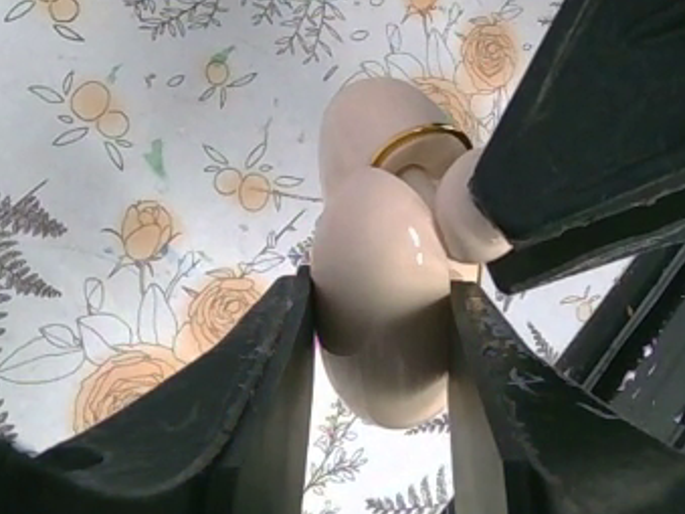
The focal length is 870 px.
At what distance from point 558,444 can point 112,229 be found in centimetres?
21.9

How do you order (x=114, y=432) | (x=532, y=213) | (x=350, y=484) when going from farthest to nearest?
1. (x=350, y=484)
2. (x=532, y=213)
3. (x=114, y=432)

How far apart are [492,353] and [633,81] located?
0.05m

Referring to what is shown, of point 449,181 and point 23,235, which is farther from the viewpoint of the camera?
point 23,235

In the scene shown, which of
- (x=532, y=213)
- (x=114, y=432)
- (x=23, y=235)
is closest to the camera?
(x=114, y=432)

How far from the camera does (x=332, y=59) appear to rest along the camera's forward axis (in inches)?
12.23

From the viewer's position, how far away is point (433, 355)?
14.0 cm

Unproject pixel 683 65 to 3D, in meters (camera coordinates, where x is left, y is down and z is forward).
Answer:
(-0.050, -0.028, 0.122)

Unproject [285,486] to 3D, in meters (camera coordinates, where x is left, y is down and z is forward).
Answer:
(0.006, 0.026, 0.103)

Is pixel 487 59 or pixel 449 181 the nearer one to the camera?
pixel 449 181

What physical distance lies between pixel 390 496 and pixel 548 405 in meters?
0.25

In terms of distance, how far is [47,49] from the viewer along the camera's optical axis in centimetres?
26.7

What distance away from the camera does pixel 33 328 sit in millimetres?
268

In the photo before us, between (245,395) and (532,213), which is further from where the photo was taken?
(532,213)

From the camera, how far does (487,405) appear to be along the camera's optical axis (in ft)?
0.30

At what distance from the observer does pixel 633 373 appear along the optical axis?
1.249ft

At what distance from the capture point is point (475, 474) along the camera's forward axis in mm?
97

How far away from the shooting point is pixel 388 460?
0.33m

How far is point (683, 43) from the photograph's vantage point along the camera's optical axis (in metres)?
0.12

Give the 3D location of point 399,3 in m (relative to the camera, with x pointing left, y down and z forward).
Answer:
(-0.022, -0.096, 0.323)

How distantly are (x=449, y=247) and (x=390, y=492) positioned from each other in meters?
0.21

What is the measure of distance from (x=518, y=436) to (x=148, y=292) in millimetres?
216

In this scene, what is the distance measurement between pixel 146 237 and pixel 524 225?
184 millimetres
